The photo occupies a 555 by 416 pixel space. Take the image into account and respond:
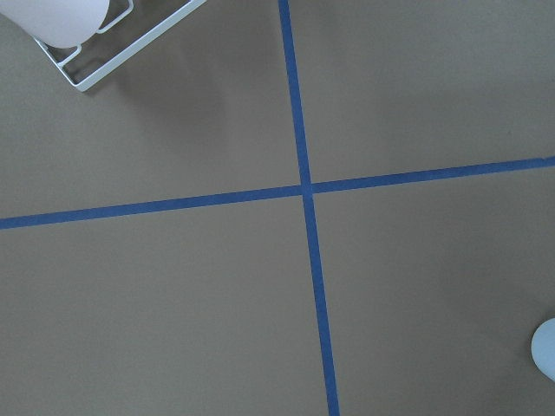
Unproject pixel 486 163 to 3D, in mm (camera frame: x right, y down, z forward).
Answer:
(195, -44, 379)

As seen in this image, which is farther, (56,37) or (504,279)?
(504,279)

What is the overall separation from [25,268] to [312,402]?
0.953 feet

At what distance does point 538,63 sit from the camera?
0.384 m

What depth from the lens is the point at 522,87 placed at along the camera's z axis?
1.256 ft

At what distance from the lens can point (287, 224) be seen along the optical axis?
14.74 inches

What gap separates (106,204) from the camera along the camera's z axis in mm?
374

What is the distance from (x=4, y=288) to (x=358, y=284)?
325 mm

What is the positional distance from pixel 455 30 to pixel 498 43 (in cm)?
4.3

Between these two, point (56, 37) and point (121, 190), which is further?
point (121, 190)

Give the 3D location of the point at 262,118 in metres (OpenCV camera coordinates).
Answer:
(-0.015, -0.087, 0.379)

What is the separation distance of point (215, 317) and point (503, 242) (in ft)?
0.904

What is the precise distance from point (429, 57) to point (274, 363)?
12.66 inches

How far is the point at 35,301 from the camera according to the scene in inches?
14.52

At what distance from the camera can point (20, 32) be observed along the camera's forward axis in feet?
1.252

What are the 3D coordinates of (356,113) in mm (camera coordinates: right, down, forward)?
(74, -92, 380)

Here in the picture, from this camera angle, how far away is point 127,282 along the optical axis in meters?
0.370

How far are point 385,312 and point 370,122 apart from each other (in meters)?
0.177

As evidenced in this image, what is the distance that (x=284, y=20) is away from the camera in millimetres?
385

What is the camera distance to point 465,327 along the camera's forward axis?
37.1 centimetres
